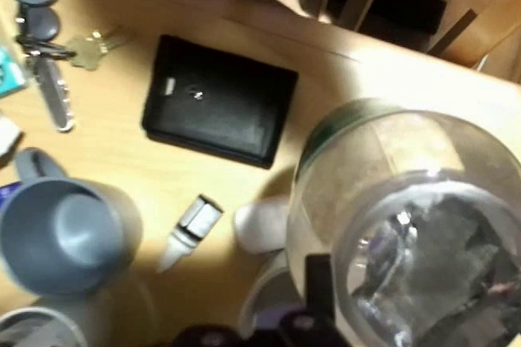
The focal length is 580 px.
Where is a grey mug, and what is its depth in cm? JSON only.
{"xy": [70, 225], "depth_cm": 48.4}
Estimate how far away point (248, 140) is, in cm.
46.6
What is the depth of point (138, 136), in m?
0.482
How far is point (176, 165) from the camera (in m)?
0.487
